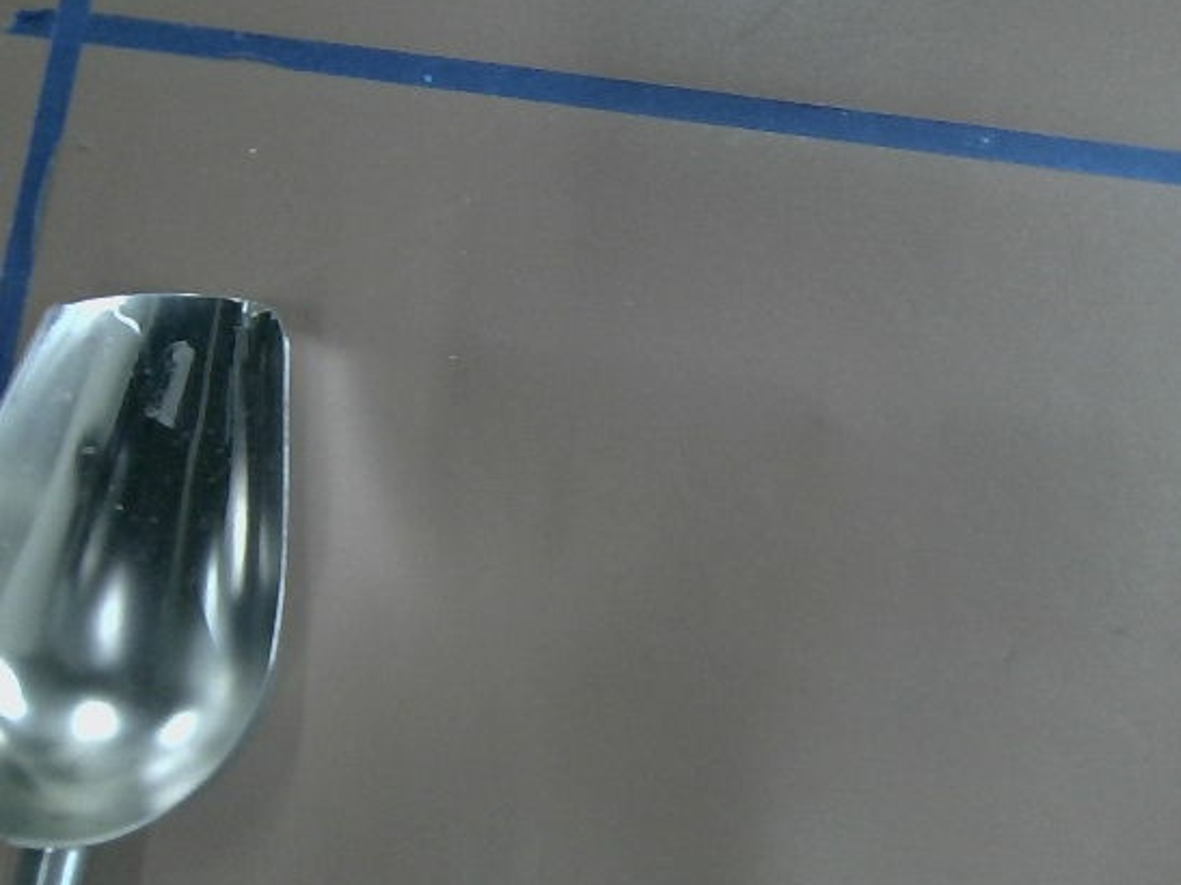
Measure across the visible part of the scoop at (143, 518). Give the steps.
Actual size ≈ 14.7 cm
Endpoints: (143, 294), (143, 823)
Size in the image = 823 - 294 = 529 px
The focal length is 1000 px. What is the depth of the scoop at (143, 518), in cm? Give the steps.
Distance from the camera = focal length × actual size / size in the image = 1000 × 14.7 / 529 = 27.8 cm
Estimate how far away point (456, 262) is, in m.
0.30
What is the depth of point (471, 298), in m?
0.30
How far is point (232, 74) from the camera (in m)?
0.31
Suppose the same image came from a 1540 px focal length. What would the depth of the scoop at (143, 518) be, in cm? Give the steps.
Distance from the camera = focal length × actual size / size in the image = 1540 × 14.7 / 529 = 42.8 cm
